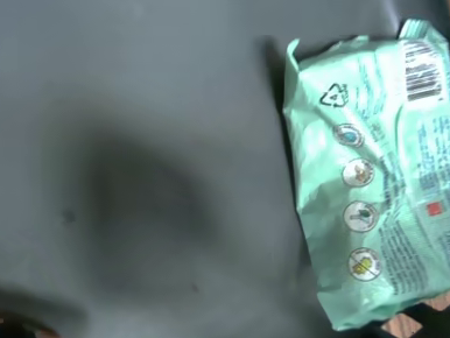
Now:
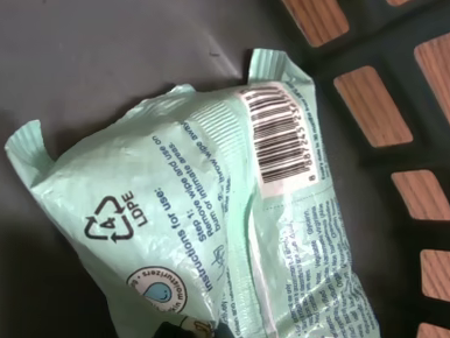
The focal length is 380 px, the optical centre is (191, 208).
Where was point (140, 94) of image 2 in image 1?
[338, 38]
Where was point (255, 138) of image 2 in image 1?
[406, 73]
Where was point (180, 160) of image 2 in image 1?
[365, 75]
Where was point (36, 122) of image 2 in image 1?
[287, 38]
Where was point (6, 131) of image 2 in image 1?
[265, 41]
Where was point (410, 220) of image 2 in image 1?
out of view
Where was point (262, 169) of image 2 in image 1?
[408, 92]
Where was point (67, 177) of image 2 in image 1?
[311, 67]
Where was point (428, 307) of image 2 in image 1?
out of view
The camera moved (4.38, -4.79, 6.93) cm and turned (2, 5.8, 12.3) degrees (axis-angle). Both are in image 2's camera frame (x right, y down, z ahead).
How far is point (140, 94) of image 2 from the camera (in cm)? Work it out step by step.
In image 1: (338, 38)
Lens distortion: small
Without the rotation = (338, 38) rotated by (-2, -5.8, -12.3) degrees = (258, 36)
Parallax in x = 258 − 140 = 118 px
Pixels from centre = 258 − 191 = 67 px
Depth = (focal length × move right − pixels from centre × move ahead) ÷ parallax = (380 × 4.38 − 67 × 6.93) ÷ 118 = (1664.4 − 464.31) ÷ 118 = 1200.09 ÷ 118 = 10.2 cm
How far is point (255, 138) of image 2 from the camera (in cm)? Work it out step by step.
In image 1: (406, 73)
Lens distortion: small
Without the rotation = (406, 73) rotated by (-2, -5.8, -12.3) degrees = (326, 57)
Parallax in y = 57 − 138 = -81 px
Pixels from centre = 57 − 208 = -151 px
Depth = (focal length × move down − pixels from centre × move ahead) ÷ parallax = (380 × (-4.79) − (-151) × 6.93) ÷ (-81) = (-1820.2 − (-1046.43)) ÷ (-81) = -773.77 ÷ (-81) = 9.6 cm
